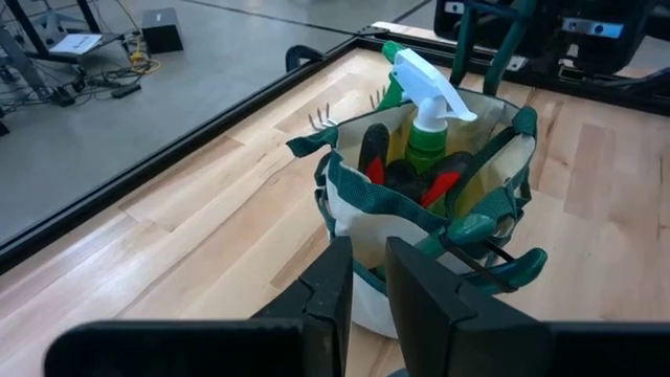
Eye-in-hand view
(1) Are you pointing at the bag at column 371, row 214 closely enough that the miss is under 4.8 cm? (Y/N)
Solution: Y.
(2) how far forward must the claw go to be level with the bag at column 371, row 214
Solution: 7.4 cm.
